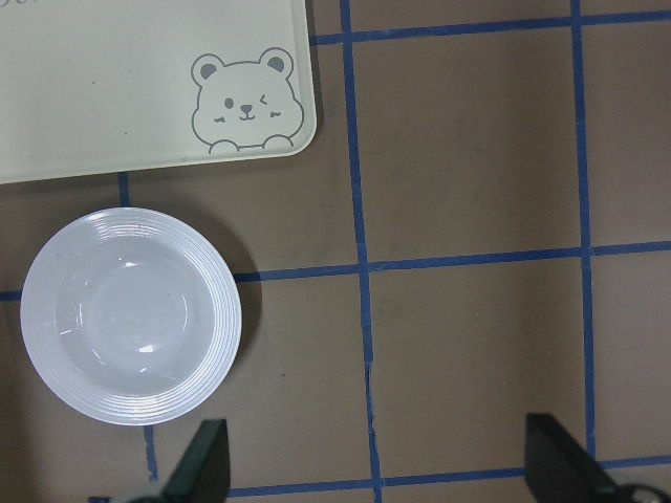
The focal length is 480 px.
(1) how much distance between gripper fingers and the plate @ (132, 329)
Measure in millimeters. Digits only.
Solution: 427
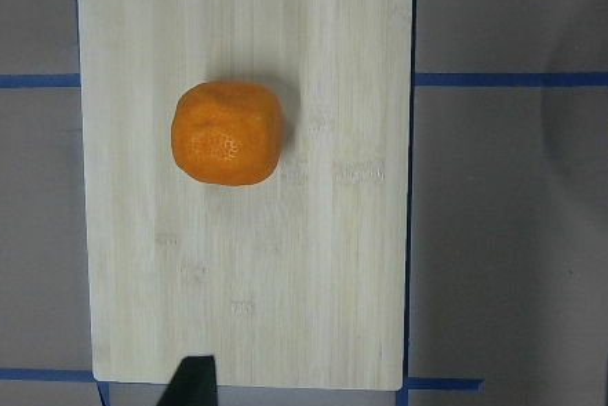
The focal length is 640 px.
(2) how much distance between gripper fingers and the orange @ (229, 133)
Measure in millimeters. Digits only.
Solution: 274
